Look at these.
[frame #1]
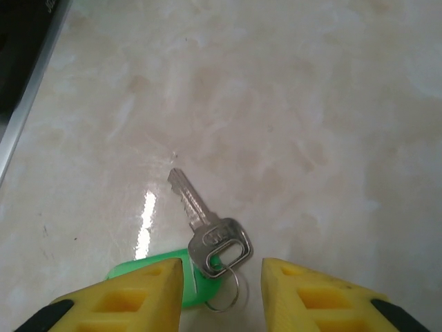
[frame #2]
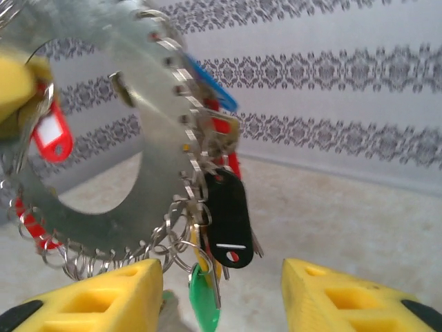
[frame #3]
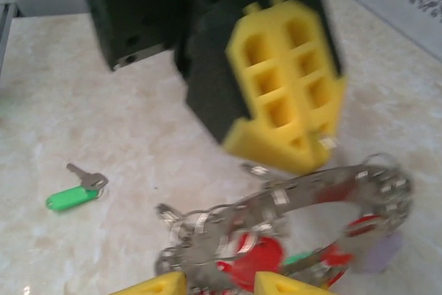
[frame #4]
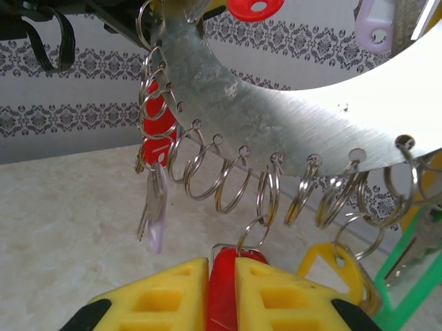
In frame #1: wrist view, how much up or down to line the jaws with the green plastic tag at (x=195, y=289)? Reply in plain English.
It's 0.016 metres down.
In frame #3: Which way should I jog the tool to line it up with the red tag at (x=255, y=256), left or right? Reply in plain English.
From what I can see, right.
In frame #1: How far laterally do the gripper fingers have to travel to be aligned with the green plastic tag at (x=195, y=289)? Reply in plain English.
Best guess: 0.011 metres to the left.
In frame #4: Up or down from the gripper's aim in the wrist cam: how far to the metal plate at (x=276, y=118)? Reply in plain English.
Target offset 0.049 metres up.
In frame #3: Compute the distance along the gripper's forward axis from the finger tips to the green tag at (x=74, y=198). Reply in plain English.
Around 0.199 metres forward.
